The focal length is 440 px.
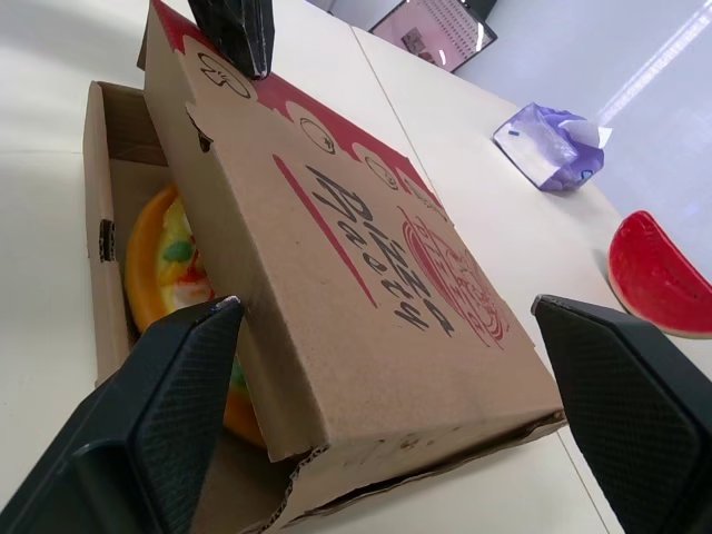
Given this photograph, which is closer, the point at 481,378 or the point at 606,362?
the point at 606,362

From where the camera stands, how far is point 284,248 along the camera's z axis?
108mm

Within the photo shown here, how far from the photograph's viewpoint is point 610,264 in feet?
1.46

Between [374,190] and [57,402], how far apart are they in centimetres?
14.5

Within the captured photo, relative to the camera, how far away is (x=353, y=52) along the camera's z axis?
510mm

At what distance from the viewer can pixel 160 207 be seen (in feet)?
0.63

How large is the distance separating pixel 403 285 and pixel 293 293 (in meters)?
0.07

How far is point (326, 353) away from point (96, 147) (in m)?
0.14

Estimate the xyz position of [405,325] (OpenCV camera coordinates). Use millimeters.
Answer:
(15, 18, 138)

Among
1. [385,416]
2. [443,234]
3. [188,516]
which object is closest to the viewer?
[188,516]

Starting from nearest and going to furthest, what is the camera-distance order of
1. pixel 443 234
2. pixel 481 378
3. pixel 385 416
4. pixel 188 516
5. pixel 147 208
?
pixel 188 516 < pixel 385 416 < pixel 481 378 < pixel 147 208 < pixel 443 234

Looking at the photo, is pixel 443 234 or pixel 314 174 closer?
pixel 314 174

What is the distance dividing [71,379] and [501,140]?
1.732ft

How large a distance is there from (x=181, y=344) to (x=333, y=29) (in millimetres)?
553

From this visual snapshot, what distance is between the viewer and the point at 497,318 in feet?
0.71

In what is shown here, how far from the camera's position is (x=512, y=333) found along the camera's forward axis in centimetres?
21.5

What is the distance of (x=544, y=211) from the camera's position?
0.48 meters

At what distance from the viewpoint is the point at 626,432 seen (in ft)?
0.23

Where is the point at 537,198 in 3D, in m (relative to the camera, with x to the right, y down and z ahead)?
(0.209, -0.081, 0.504)

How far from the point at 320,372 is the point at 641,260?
1.422 ft

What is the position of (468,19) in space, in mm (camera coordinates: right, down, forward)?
(216, -485, 840)

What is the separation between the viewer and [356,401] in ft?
0.30

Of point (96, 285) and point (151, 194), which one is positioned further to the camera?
point (151, 194)
